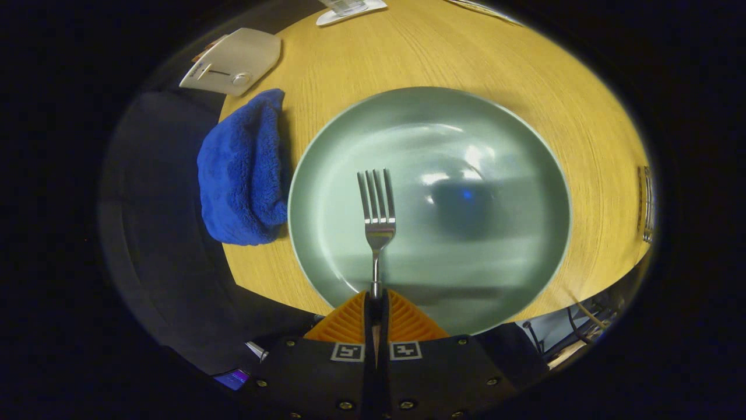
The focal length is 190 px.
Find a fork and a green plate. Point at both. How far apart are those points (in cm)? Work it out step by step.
Fork: at (379, 225), depth ≈ 13.4 cm
Green plate: at (472, 255), depth ≈ 11.3 cm
Difference in the image plane ≈ 6.6 cm
Depth difference = 13.4 - 11.3 = 2.1 cm
Total distance = √(difference in the image plane² + depth difference²) = √(6.6² + 2.1²) = 6.9 cm
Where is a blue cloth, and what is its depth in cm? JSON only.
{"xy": [245, 206], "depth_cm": 13.6}
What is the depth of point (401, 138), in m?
0.12
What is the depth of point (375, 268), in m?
0.13
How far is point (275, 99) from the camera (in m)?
0.15
